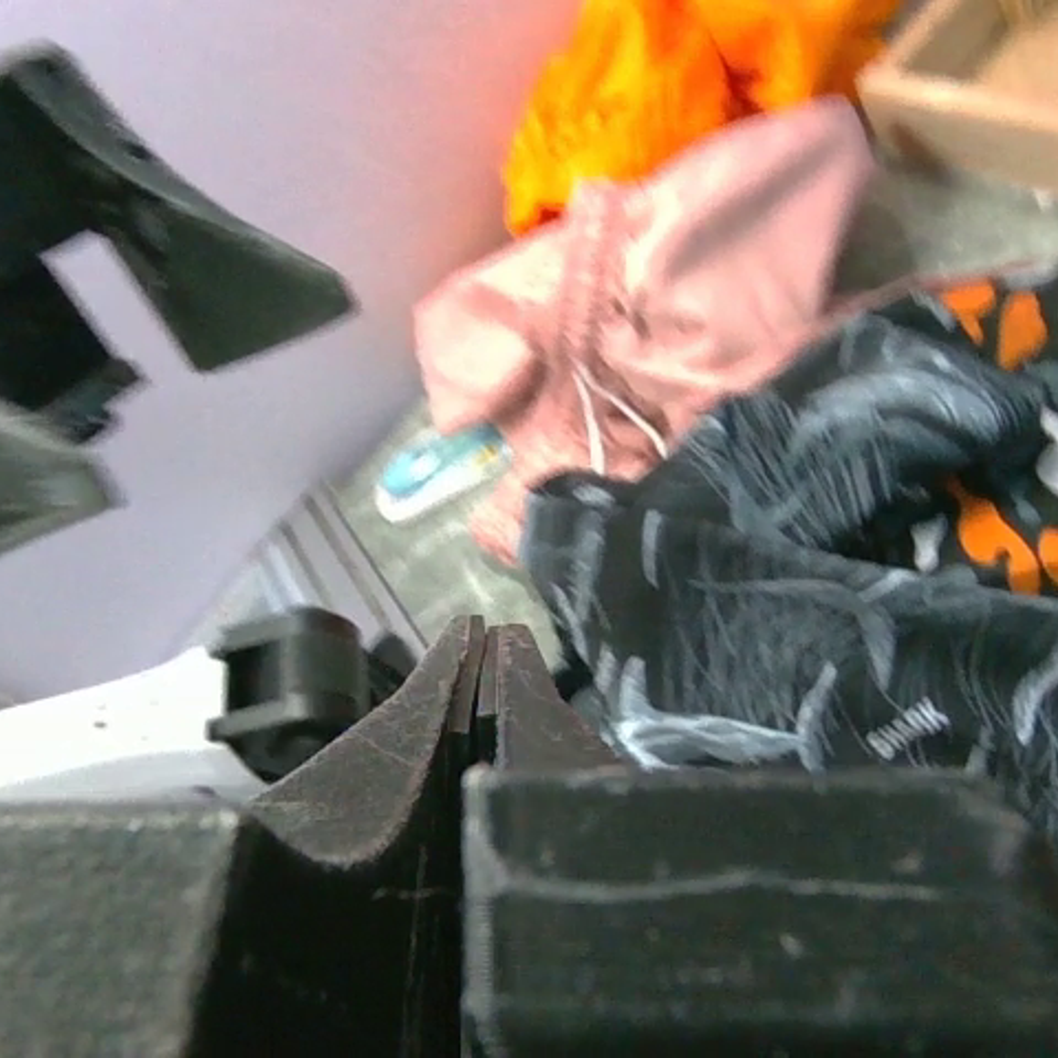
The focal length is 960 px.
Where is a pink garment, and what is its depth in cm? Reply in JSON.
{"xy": [631, 314], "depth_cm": 52.5}
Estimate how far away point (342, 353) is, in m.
0.759
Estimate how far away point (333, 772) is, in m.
0.085
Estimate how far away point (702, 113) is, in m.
0.581
